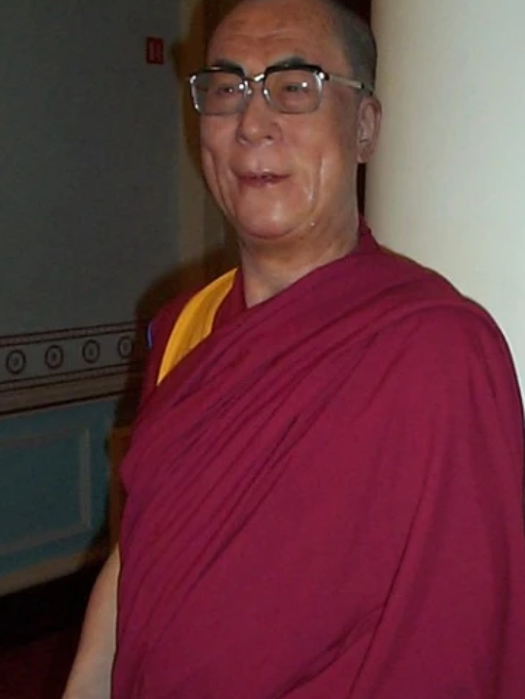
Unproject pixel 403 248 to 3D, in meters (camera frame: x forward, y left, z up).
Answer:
(1.28, -0.17, 0.12)

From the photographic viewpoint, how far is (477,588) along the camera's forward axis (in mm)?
997

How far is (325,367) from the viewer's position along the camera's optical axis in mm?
1065

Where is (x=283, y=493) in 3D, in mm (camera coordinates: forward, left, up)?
(1039, -21, -145)

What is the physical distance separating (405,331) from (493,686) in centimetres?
37

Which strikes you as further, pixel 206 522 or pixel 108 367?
pixel 108 367

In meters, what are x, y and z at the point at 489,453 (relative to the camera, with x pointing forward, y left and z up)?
(1.02, -0.22, -0.10)

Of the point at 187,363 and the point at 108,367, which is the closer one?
the point at 187,363

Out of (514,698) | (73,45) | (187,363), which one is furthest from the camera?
(73,45)

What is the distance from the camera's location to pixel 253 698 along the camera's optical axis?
3.42ft

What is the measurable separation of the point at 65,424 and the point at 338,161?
2.63 meters

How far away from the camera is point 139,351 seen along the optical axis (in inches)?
153

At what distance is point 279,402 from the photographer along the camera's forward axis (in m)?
1.07

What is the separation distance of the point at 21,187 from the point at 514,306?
2507mm

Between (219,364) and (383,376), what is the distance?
214 mm

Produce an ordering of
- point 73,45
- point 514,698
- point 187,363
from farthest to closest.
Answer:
point 73,45
point 187,363
point 514,698

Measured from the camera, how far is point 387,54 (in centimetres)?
127

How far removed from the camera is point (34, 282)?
3.50m

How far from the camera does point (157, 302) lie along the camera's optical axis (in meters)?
3.91

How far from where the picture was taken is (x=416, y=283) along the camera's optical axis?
44.5 inches

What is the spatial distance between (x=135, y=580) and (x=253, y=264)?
1.30 ft

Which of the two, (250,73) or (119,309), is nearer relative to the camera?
(250,73)

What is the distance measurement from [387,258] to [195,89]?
30 cm
